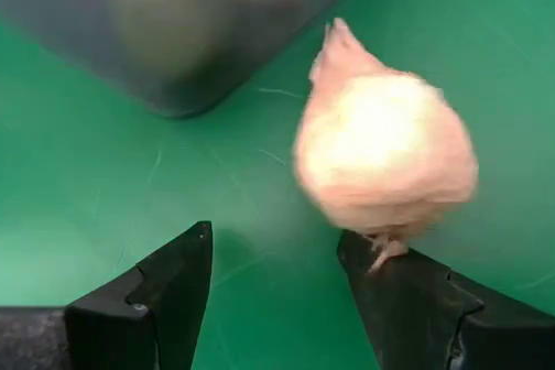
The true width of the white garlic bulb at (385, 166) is 3.8 centimeters.
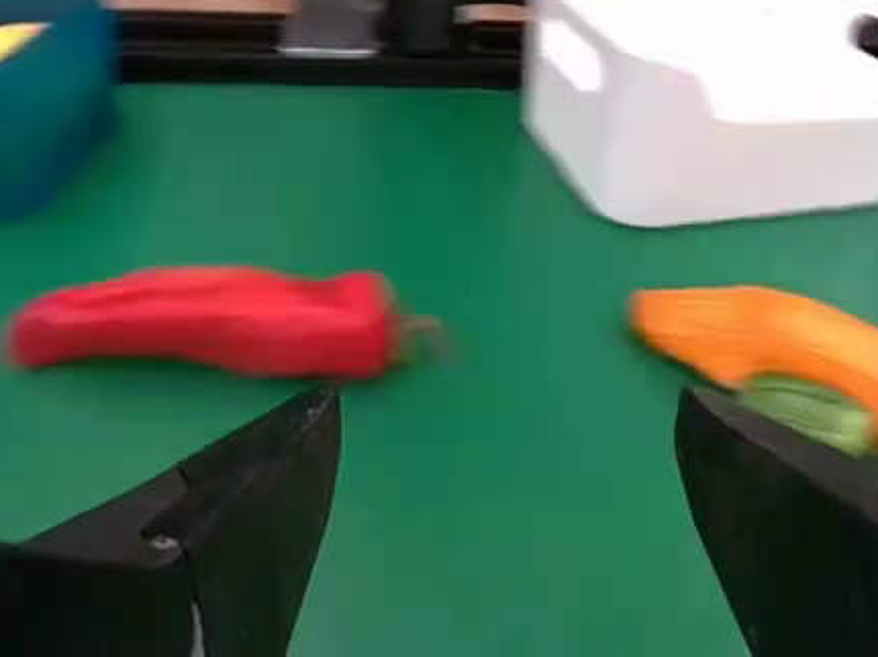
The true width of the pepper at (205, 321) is 3.1 centimeters.
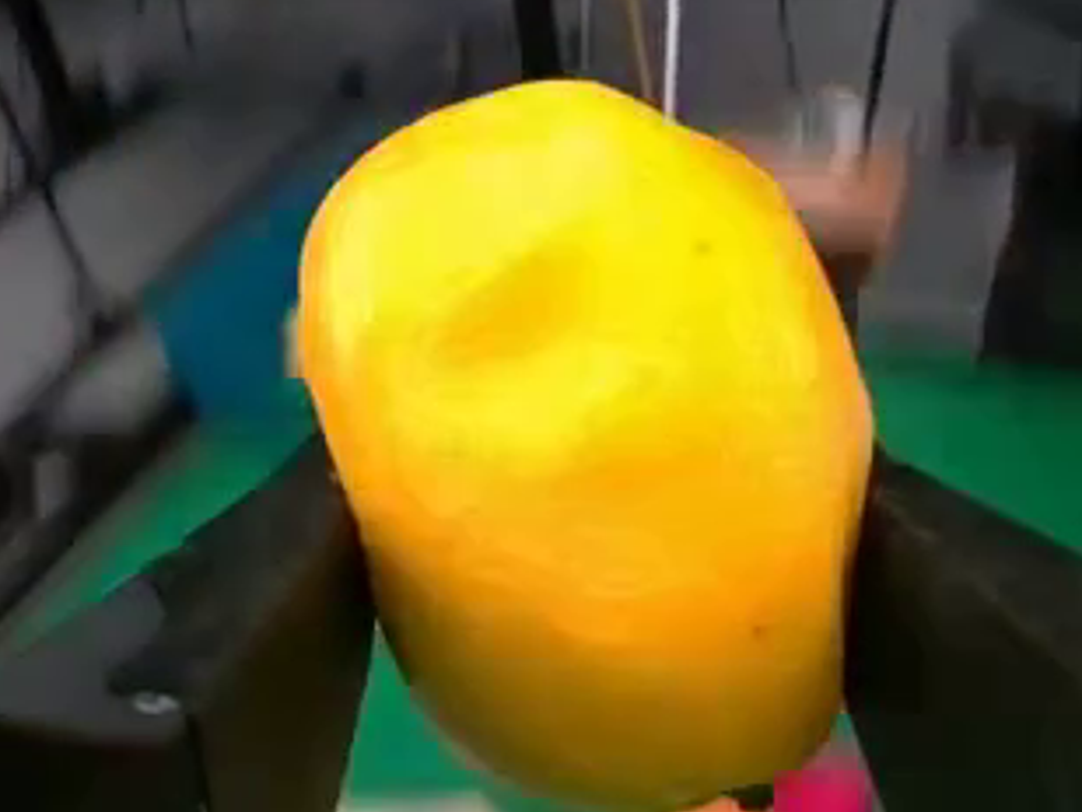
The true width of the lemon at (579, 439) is 4.1 centimeters.
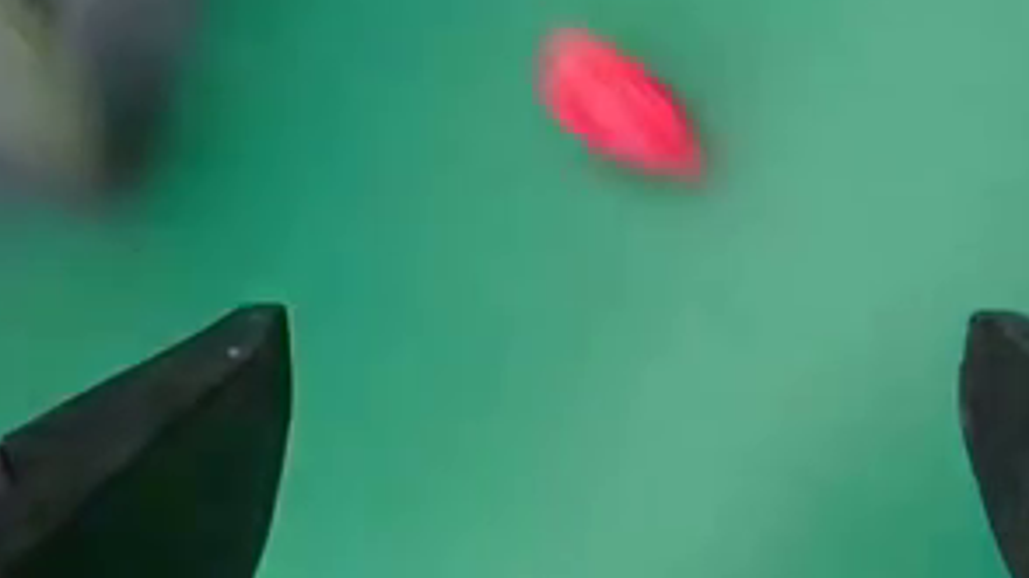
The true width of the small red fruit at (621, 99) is 2.2 centimeters.
